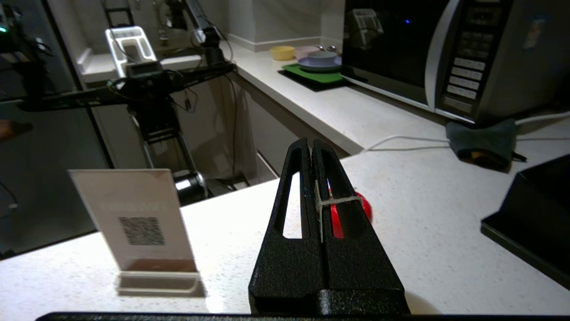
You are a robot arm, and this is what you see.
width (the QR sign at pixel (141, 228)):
4.4 centimetres
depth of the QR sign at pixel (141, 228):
32.1 centimetres
